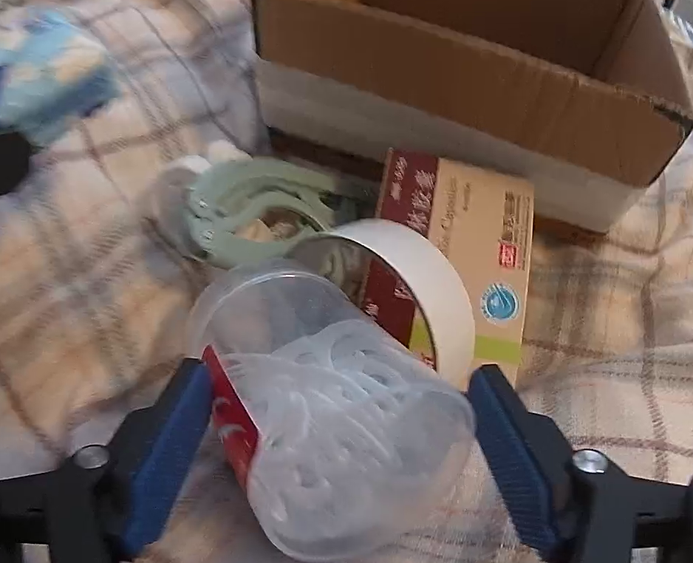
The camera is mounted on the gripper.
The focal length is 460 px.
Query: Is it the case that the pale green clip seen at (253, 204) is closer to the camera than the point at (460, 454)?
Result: Nope
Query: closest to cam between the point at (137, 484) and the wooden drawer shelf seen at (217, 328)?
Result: Can't see any wooden drawer shelf
